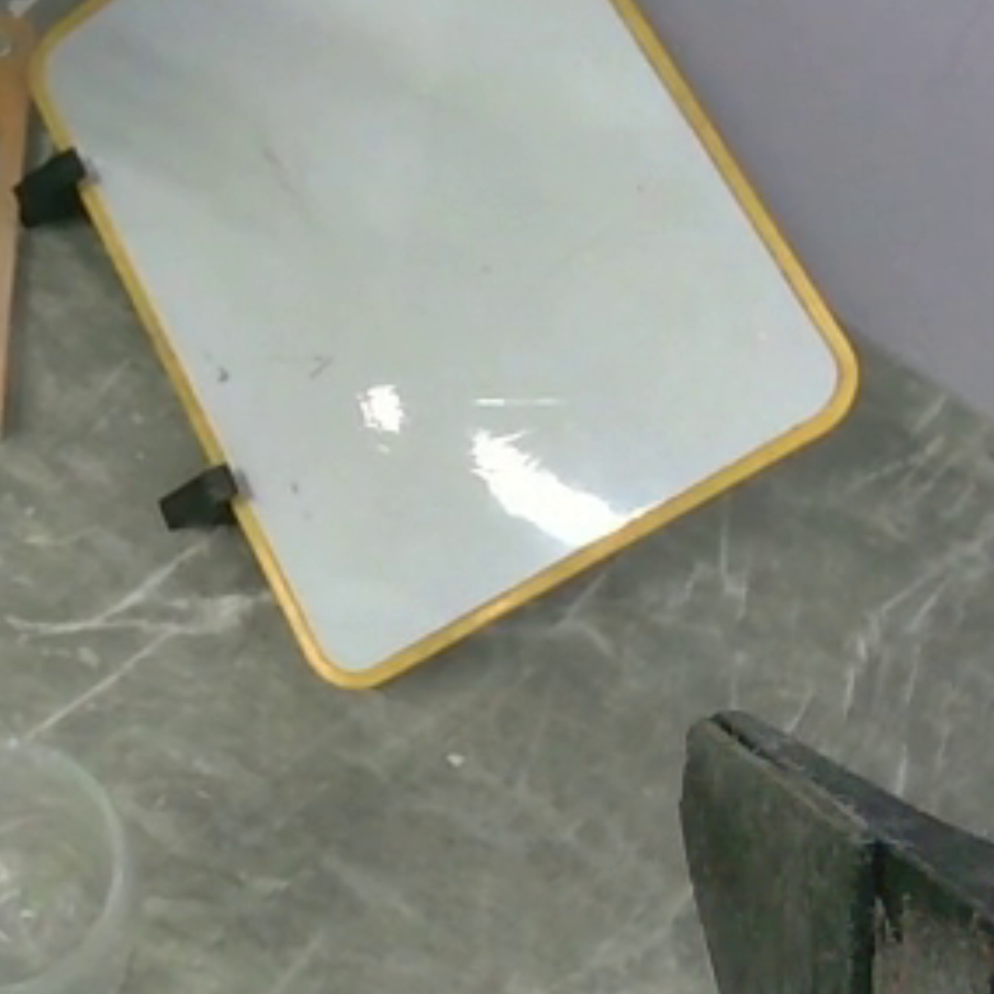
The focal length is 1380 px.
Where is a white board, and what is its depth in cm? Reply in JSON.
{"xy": [477, 306], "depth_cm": 48.4}
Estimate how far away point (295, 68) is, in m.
0.516
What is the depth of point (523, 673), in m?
0.534
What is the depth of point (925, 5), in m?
0.479
